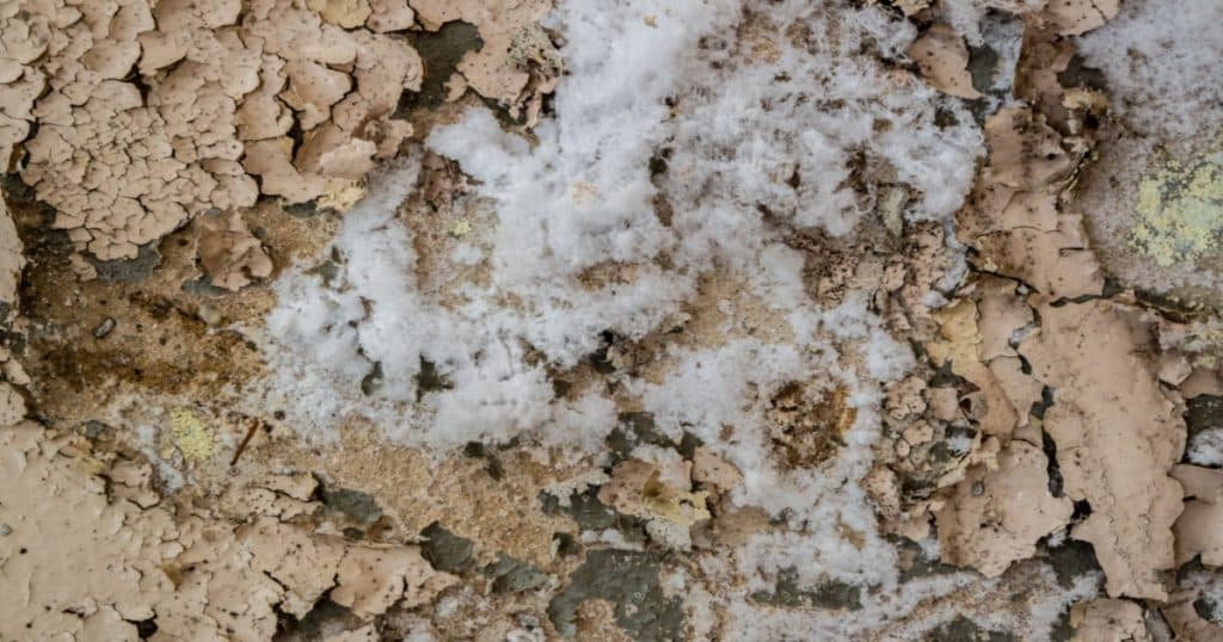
Could you estimate how far pixel column 398, row 319 is from the camera in inches? Roughly is fine. Tell me briefly.
Pixel column 398, row 319 sits 15 in from the camera.

Could you estimate how far the beige paint flake at column 1113, row 436 is from the camera in inches? Roughly is fine. Use a full sentence.
The beige paint flake at column 1113, row 436 sits 15 in from the camera.

Could you estimate how far pixel column 978, row 180 is from the camera in inches? Roughly is fine. Tell me briefly.
Pixel column 978, row 180 sits 15 in from the camera.

Could you estimate how far pixel column 296, row 406 is from the camera in inches? Roughly is fine. Tell me briefly.
Pixel column 296, row 406 sits 15 in from the camera.

Could you estimate how far pixel column 843, row 197 is from the camera in inches? Roughly is fine. Tell me briefly.
Pixel column 843, row 197 sits 15 in from the camera.

distance pixel column 843, row 197 and the beige paint flake at column 1113, row 436
Measure in inches. Roughly is fine. Use a full sentence.
From pixel column 843, row 197 to the beige paint flake at column 1113, row 436 it is 5 in.

how far away is pixel column 296, row 406 from pixel column 978, row 180
Measure in inches. Roughly is fine. Use a full sentence.
The real-world distance between pixel column 978, row 180 and pixel column 296, row 406 is approximately 9 in.

